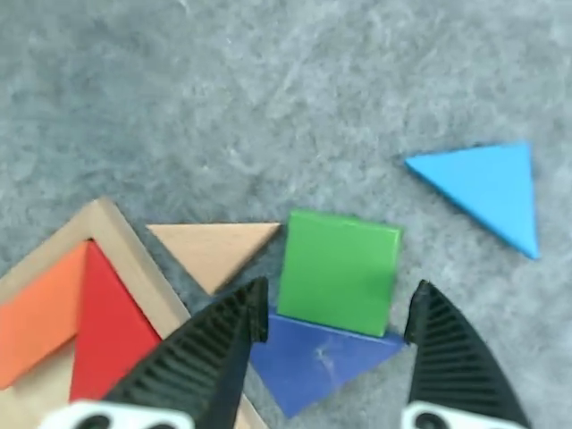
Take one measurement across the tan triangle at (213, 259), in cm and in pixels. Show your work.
Actual size ≈ 2.3 cm
Opposite edges: (213, 224), (214, 291)
Apparent size = √((214 − 213)² + (291 − 224)²) = 67 px
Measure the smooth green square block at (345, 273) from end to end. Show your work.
Actual size ≈ 3.5 cm
Opposite edges: (284, 263), (394, 281)
Apparent size = √((394 − 284)² + (281 − 263)²) = 111 px
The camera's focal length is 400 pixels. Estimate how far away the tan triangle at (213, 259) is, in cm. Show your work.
Depth = focal length × actual size ÷ apparent size = 400 × 2.3 ÷ 67 = 13.7 cm
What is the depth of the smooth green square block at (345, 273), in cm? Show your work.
Depth = focal length × actual size ÷ apparent size = 400 × 3.5 ÷ 111 = 12.6 cm
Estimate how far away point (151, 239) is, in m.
0.15
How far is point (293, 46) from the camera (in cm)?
13.5
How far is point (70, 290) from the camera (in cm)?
14.6
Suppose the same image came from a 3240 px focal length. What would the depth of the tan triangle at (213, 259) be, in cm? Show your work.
Depth = focal length × actual size ÷ apparent size = 3240 × 2.3 ÷ 67 = 111.2 cm
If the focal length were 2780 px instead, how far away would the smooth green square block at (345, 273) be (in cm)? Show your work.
Depth = focal length × actual size ÷ apparent size = 2780 × 3.5 ÷ 111 = 87.7 cm
